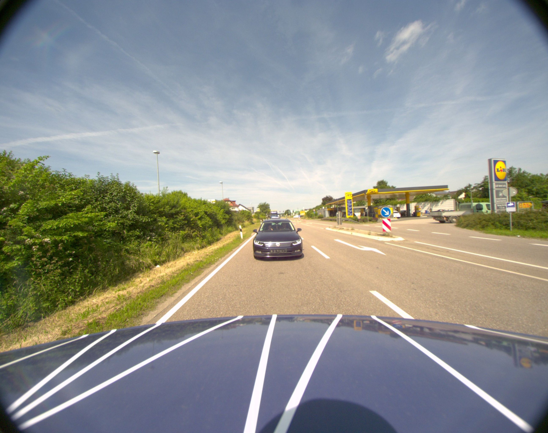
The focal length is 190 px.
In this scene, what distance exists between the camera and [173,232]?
11971mm

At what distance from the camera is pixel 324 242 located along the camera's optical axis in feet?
39.8

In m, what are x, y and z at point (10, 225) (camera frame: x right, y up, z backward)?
(-6.42, -0.16, -4.68)

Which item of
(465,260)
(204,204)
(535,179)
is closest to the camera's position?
(465,260)

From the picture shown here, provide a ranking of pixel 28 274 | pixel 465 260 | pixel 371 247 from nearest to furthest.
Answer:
pixel 28 274, pixel 465 260, pixel 371 247

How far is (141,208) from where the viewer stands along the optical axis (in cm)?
865

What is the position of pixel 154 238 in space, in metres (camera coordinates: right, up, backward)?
(-6.00, -0.98, -9.54)

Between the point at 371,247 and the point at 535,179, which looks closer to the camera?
the point at 371,247

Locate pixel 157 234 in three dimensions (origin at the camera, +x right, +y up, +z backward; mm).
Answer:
(-5954, -814, -9780)

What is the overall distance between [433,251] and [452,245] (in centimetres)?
262

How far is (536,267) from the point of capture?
18.1ft

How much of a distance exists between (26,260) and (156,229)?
18.3ft

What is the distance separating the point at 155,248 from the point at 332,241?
952 centimetres

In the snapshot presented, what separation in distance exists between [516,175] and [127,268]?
8556 cm

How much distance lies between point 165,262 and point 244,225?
23.1 metres

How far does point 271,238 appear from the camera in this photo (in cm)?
660

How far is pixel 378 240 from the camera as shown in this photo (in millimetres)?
10903

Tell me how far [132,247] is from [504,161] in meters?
29.6

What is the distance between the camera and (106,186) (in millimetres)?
8585

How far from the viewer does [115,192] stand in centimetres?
829

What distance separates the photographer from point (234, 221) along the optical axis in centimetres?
2780

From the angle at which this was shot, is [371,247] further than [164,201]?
No

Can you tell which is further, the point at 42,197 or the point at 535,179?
the point at 535,179
